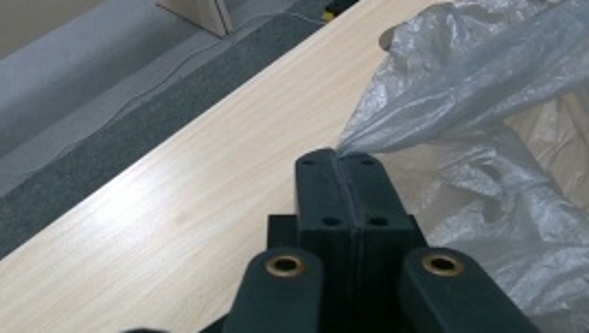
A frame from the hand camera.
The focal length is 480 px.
Seen from the camera, the liner seen at column 535, row 69 lies at a depth of 15 centimetres.
In this image, the depth of pixel column 86, row 40 is roughly 201 centimetres.
From where the picture was taken, pixel column 104, row 84 is about 174 centimetres away.
The difference in camera distance, pixel column 202, row 25 minus pixel column 237, row 79, is 25 centimetres.
